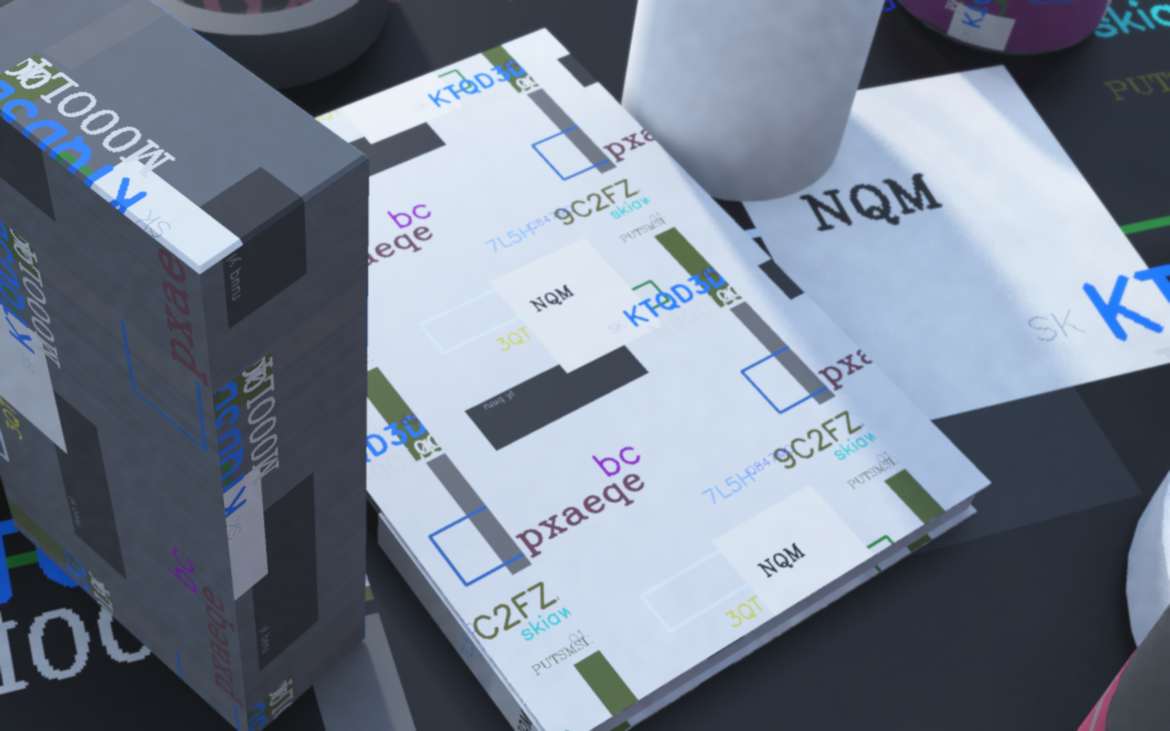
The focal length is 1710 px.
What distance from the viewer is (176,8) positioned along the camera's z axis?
21.48 inches

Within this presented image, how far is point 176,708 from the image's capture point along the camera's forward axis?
0.42 meters

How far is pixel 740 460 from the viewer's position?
46.9cm

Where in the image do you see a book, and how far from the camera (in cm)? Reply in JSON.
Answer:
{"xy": [608, 402], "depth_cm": 47.6}

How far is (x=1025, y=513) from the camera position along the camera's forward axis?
48.6cm

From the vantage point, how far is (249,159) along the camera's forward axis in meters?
0.30

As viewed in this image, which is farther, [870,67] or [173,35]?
[870,67]

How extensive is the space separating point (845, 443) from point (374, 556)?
13.4 centimetres

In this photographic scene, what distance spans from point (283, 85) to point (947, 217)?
0.726ft

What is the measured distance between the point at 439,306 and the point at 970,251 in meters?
0.18

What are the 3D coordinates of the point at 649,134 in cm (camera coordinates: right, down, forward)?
(2.1, -7.4, 54.5)

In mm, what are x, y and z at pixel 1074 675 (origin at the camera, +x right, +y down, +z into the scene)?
(130, 83, 455)

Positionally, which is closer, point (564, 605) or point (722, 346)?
point (564, 605)

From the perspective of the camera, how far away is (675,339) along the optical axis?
493 millimetres

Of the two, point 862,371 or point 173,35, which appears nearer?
point 173,35

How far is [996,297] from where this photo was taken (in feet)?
1.76

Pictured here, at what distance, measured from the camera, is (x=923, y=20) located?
2.005ft

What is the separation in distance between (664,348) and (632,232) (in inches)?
1.79
